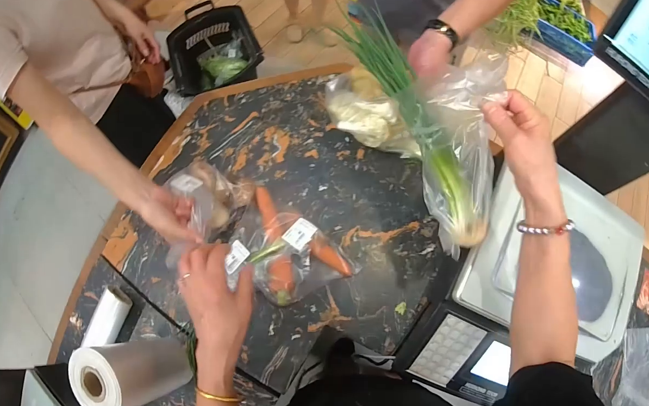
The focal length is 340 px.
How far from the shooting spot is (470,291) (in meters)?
0.41

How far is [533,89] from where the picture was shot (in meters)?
1.67

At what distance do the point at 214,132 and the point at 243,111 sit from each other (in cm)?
7.5

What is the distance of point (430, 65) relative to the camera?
446 millimetres

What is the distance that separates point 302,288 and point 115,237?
413mm

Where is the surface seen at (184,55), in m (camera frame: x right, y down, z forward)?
(-0.708, -0.692, 1.408)

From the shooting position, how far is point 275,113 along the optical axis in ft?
2.22

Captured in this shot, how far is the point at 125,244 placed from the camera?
0.59m

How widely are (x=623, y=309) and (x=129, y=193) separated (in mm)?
830

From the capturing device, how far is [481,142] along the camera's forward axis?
33.7 cm

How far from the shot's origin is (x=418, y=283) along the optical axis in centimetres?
56.7

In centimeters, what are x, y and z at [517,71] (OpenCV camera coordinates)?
(119.4, -84.2, 173.8)

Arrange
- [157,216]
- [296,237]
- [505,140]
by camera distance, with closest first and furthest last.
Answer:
1. [505,140]
2. [157,216]
3. [296,237]

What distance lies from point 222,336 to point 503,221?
0.40 metres

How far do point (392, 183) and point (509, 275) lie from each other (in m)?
0.29

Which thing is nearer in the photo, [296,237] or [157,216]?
[157,216]

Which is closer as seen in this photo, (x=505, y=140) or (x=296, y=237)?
(x=505, y=140)

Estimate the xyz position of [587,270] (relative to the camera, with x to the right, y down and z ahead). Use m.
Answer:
(0.425, 0.118, 0.416)

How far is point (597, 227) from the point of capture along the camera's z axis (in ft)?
1.41

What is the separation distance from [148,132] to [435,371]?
60.33 inches

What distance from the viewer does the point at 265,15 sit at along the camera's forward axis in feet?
6.21

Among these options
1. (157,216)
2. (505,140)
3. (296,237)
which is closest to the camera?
(505,140)
